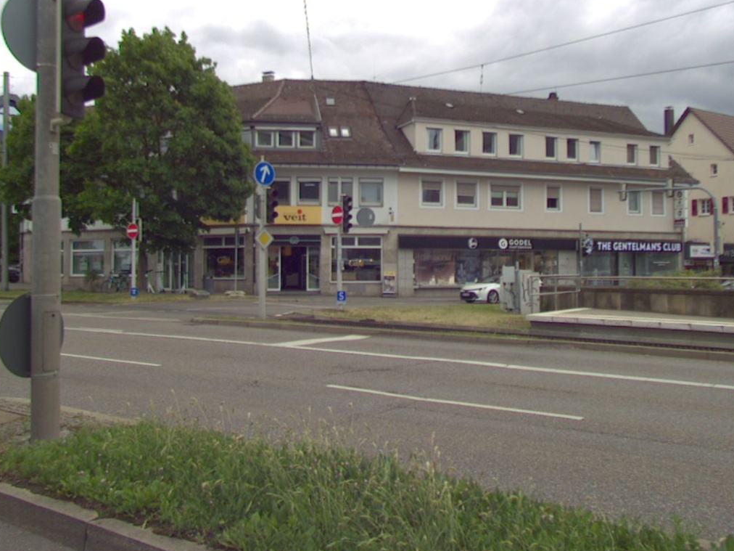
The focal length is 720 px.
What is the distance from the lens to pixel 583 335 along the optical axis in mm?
16814

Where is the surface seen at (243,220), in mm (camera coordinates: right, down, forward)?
(-5385, -2352, 31269)

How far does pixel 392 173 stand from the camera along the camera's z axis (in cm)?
3786

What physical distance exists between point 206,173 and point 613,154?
26.4 metres

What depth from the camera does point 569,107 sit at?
1927 inches

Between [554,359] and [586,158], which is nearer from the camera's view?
[554,359]

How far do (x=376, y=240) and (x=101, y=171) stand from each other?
1418cm

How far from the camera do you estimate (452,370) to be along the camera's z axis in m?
10.7

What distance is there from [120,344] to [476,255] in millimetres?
29667

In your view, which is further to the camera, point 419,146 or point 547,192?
point 547,192

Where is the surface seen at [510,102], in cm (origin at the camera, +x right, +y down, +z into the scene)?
(945, -1105, 4745)

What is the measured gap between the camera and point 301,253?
38404 millimetres

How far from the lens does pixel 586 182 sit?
1666 inches

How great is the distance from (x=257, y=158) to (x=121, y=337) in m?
22.0

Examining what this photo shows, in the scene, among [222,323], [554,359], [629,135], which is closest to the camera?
[554,359]

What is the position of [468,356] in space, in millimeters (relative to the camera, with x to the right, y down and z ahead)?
(1838, 1409, 13257)

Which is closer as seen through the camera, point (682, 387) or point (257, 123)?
point (682, 387)

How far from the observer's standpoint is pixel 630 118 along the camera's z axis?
5025 centimetres

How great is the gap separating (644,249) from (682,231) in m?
2.93

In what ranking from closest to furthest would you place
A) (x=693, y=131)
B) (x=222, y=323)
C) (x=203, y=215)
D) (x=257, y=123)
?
(x=222, y=323) → (x=203, y=215) → (x=257, y=123) → (x=693, y=131)

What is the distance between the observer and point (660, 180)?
44734 mm

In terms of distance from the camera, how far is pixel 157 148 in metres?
34.1

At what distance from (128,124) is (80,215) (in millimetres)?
4264
